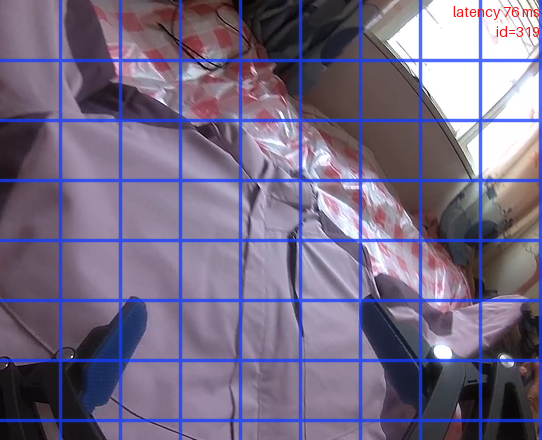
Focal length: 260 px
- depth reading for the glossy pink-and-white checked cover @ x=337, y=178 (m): 0.66
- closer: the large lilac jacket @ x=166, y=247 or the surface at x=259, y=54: large lilac jacket @ x=166, y=247
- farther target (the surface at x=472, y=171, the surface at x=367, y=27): surface at x=472, y=171
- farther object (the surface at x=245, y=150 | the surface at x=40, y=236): surface at x=245, y=150
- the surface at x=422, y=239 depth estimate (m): 0.88
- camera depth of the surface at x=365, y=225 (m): 0.67
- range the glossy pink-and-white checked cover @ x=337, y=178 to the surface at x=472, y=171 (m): 0.93
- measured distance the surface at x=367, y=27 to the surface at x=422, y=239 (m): 0.78
